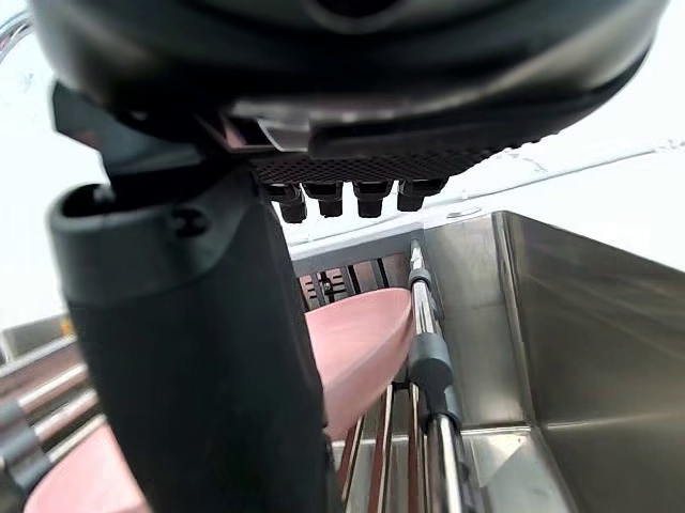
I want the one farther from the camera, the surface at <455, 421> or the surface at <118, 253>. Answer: surface at <455, 421>
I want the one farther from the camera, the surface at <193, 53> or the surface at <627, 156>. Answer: surface at <627, 156>
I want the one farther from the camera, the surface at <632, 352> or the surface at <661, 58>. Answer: surface at <661, 58>
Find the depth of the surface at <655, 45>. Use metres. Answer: 0.326
